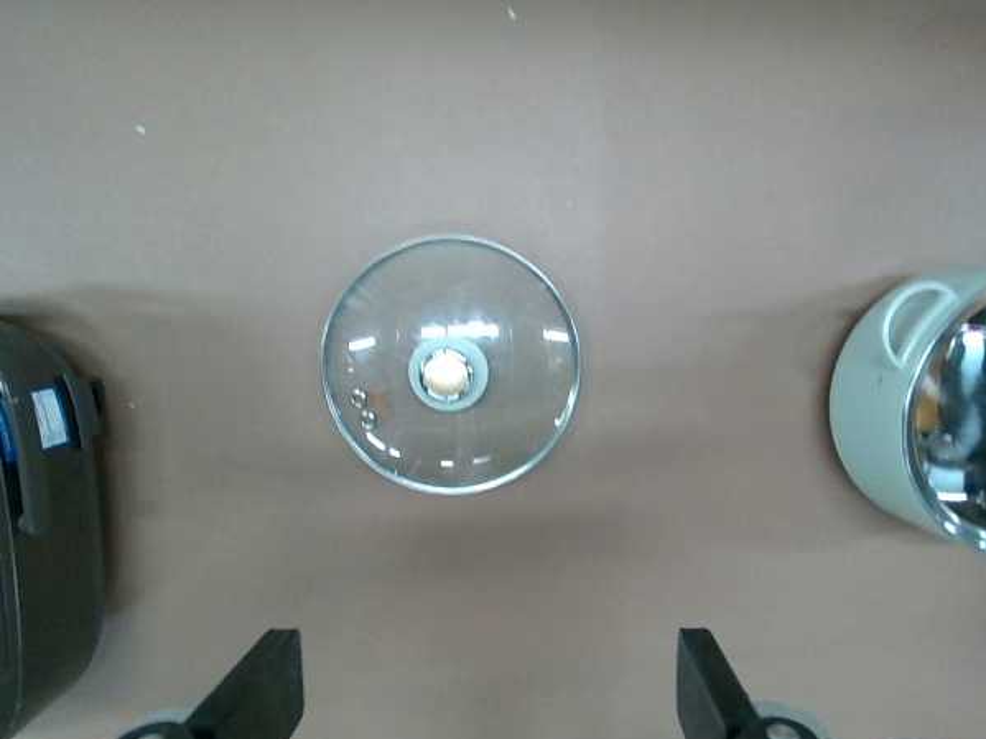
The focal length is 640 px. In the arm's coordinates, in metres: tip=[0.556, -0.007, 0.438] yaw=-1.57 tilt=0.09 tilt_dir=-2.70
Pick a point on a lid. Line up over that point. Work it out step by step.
Lid: pixel (448, 385)
Spot straight below the gripper: (502, 388)
Gap right in the picture ≈ -0.044 m
Gap up in the picture ≈ 0.012 m
Picture right, in the arm's axes = (cos(yaw), sin(yaw)) = (cos(-1.57), sin(-1.57)) = (0.001, -1.000)
Picture up, in the arm's axes = (-sin(yaw), cos(yaw)) = (1.000, 0.001)
Move = gap right × picture right + gap up × picture up = -0.044 × (0.001, -1.000) + 0.012 × (1.000, 0.001) = (0.012, 0.044) m
Target = tip + move = (0.556, -0.007) + (0.012, 0.044) = (0.568, 0.037) m
Distance to move = √(0.012² + 0.044²) = 0.046 m
Lined up already (within 0.02 m)? 0.046 ≥ 0.02, so no
